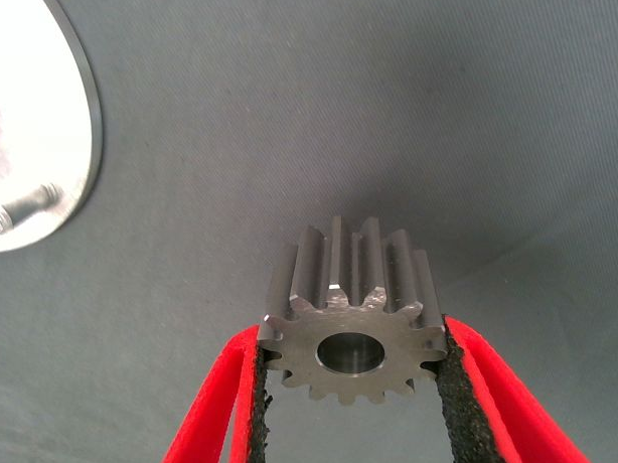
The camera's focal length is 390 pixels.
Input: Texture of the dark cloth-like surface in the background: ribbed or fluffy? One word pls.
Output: Ribbed
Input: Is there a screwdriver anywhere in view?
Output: No, none in view.
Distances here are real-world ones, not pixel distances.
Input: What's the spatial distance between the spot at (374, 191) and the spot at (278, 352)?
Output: About 8.8 centimeters
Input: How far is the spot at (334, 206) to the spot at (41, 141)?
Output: About 11.6 centimeters
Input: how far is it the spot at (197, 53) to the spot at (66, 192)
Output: About 7.8 centimeters
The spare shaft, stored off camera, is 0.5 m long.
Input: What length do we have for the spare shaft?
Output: The spare shaft is 0.5 m long.
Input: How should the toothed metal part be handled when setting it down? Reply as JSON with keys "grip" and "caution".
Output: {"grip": "keep hold on opposite sides until it is supported", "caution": "lower it gently so the teeth don't get knocked"}
